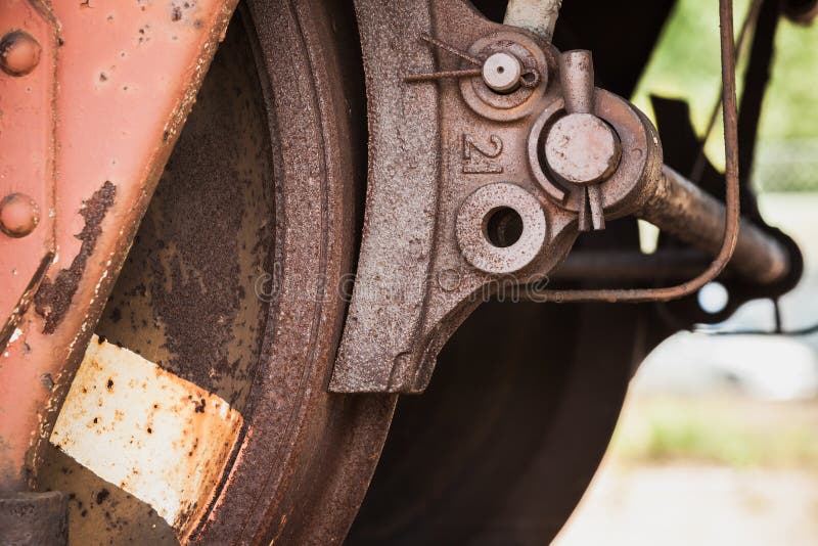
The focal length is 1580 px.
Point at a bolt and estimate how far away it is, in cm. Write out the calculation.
Pixel: (582, 148)
Edges: (546, 136), (619, 162)
Apparent span = sqrt((619 - 546)^2 + (162 - 136)^2) = 77 px
Actual span: about 5.0 cm
Depth = focal length * actual span / apparent span = 1580 * 5.0 / 77 = 102.6 cm
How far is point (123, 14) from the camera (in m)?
1.031
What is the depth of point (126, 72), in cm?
102.9
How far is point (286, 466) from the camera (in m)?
1.058
